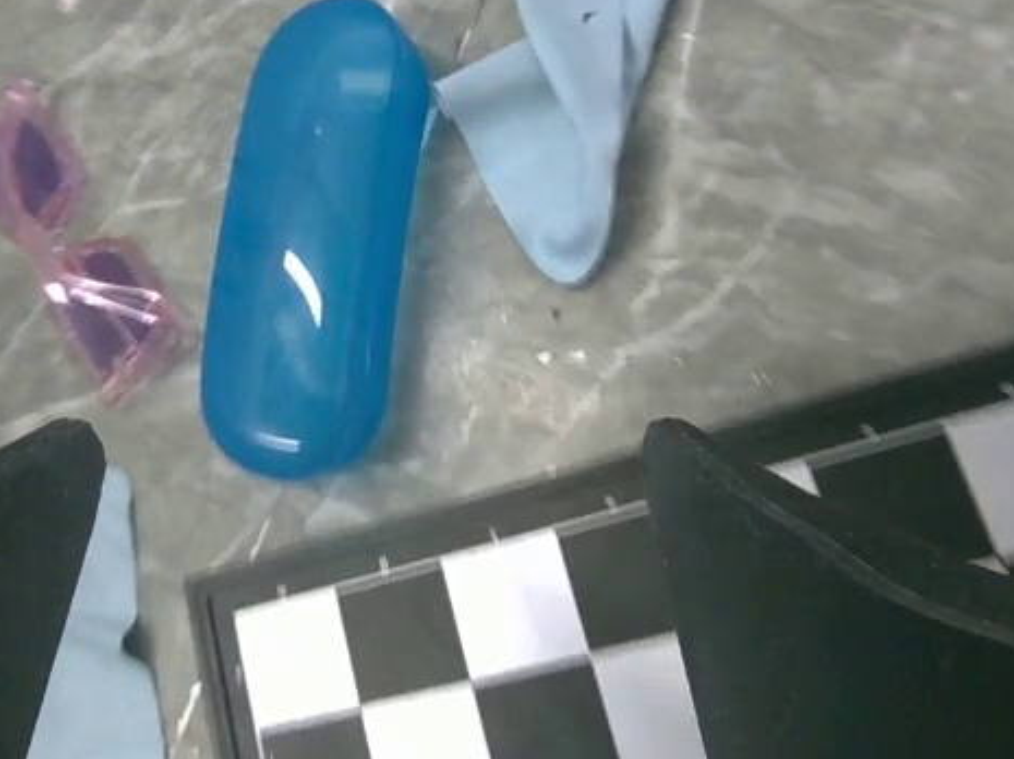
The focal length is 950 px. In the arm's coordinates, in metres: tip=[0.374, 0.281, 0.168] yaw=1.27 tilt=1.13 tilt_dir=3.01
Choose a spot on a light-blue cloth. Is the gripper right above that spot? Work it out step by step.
Light-blue cloth: at (539, 99)
Where the gripper would land: (544, 485)
Error right in the picture ≈ 0.002 m
Error up in the picture ≈ 0.126 m
Picture right, in the arm's axes = (cos(yaw), sin(yaw)) = (cos(1.27), sin(1.27)) = (0.296, 0.955)
Picture up, in the arm's axes = (-sin(yaw), cos(yaw)) = (-0.955, 0.296)
Move = error right × picture right + error up × picture up = 0.002 × (0.296, 0.955) + 0.126 × (-0.955, 0.296) = (-0.120, 0.039) m
Target = tip + move = (0.374, 0.281) + (-0.120, 0.039) = (0.254, 0.320) m
Distance to move = √((-0.120)² + 0.039²) = 0.126 m
Lined up (within 0.02 m)? 0.126 ≥ 0.02, so no
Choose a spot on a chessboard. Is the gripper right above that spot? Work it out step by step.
Chessboard: at (448, 683)
Where the gripper would land: (544, 485)
Error right in the picture ≈ -0.031 m
Error up in the picture ≈ -0.056 m
Picture right, in the arm's axes = (cos(yaw), sin(yaw)) = (cos(1.27), sin(1.27)) = (0.296, 0.955)
Picture up, in the arm's axes = (-sin(yaw), cos(yaw)) = (-0.955, 0.296)
Move = error right × picture right + error up × picture up = -0.031 × (0.296, 0.955) + (-0.056) × (-0.955, 0.296) = (0.044, -0.046) m
Target = tip + move = (0.374, 0.281) + (0.044, -0.046) = (0.418, 0.235) m
Distance to move = √(0.044² + (-0.046)²) = 0.064 m
Lined up (within 0.02 m)? 0.064 ≥ 0.02, so no
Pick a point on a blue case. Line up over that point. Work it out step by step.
Blue case: at (339, 92)
Where the gripper would land: (544, 485)
Error right in the picture ≈ -0.057 m
Error up in the picture ≈ 0.125 m
Picture right, in the arm's axes = (cos(yaw), sin(yaw)) = (cos(1.27), sin(1.27)) = (0.296, 0.955)
Picture up, in the arm's axes = (-sin(yaw), cos(yaw)) = (-0.955, 0.296)
Move = error right × picture right + error up × picture up = -0.057 × (0.296, 0.955) + 0.125 × (-0.955, 0.296) = (-0.136, -0.017) m
Target = tip + move = (0.374, 0.281) + (-0.136, -0.017) = (0.238, 0.264) m
Distance to move = √((-0.136)² + (-0.017)²) = 0.137 m
Lined up before the move (within 0.02 m)? 0.137 ≥ 0.02, so no
